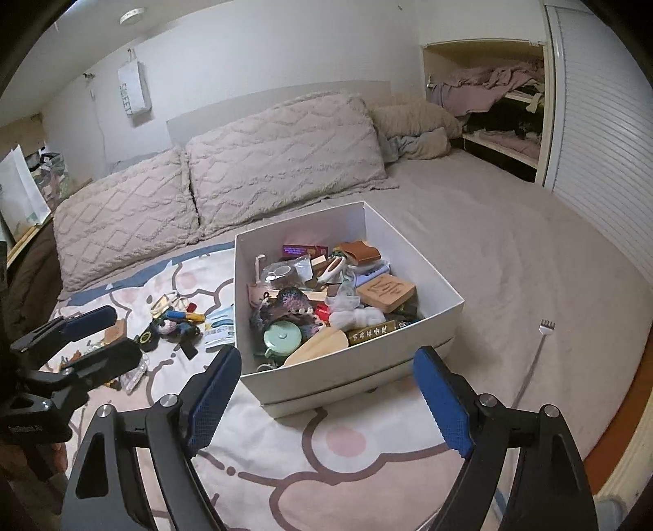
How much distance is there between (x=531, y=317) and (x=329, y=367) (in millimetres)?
374

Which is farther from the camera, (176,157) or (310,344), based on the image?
(176,157)

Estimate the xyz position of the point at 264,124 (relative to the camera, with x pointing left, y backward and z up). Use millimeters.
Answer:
(218, -710, 525)

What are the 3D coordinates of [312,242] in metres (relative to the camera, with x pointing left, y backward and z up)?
(0.033, -0.503, 0.077)

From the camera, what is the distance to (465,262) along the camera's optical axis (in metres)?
0.47

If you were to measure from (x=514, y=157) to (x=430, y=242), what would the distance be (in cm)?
72.7

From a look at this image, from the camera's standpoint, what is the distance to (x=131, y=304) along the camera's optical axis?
50.6 cm

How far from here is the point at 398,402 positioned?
11.15 inches

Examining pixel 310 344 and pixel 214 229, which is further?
pixel 214 229

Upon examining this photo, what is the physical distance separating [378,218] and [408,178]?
513 millimetres

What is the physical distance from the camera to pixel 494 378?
0.931 ft

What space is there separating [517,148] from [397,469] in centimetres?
120.7

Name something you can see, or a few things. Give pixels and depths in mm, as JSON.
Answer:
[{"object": "white box", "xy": [398, 249], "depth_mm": 390}, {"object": "metal back scratcher", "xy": [539, 347], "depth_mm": 295}]

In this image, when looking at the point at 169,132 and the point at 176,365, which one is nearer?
the point at 176,365

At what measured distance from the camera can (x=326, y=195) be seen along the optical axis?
2.537 ft

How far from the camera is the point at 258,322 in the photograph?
0.34 m

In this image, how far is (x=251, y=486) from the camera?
0.21m

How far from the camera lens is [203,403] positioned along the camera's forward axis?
0.07 meters
